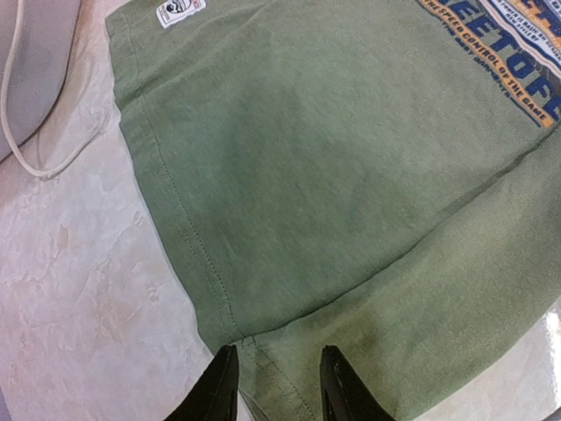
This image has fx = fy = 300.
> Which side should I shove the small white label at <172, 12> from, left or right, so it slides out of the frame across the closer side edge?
right
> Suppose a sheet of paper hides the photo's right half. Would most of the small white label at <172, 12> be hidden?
no
